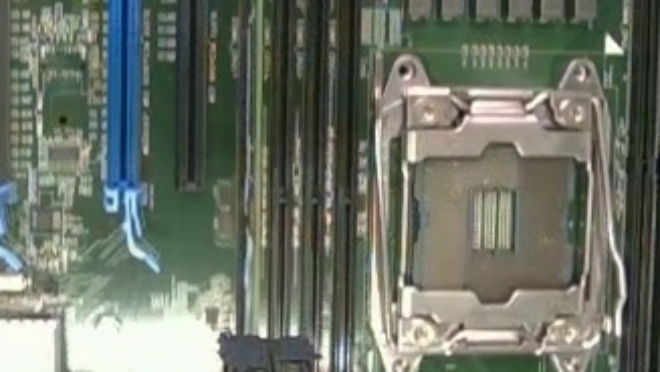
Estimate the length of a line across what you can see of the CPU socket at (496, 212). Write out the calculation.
Actual span ≈ 8.3 cm
Endpoints: (496, 89), (496, 354)
Span in the image = 354 - 89 = 265 px
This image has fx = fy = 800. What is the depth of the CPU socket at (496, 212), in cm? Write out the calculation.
Depth = focal length * actual span / span in the image = 800 * 8.3 / 265 = 25.1 cm
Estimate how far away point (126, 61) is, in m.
0.242
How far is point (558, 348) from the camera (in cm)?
24.9
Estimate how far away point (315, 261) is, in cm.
25.0
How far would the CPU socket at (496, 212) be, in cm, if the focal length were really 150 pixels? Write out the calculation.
Depth = focal length * actual span / span in the image = 150 * 8.3 / 265 = 4.7 cm
